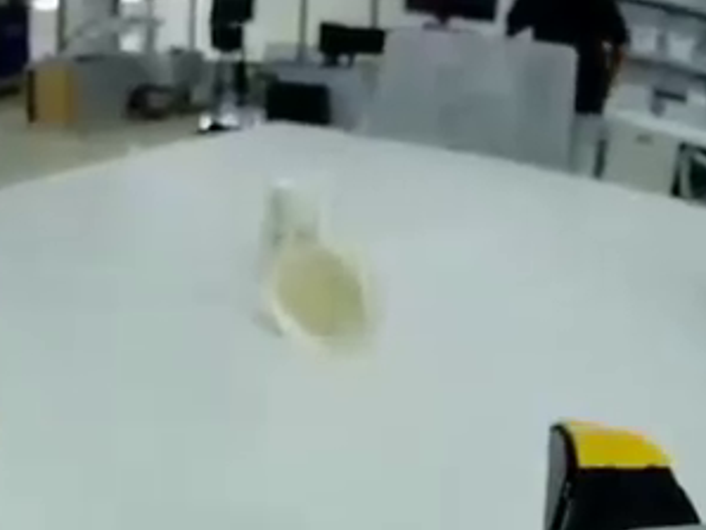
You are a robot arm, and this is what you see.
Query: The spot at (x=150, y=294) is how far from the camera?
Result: Looks like 379 mm.
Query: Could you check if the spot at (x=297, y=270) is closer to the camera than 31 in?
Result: yes
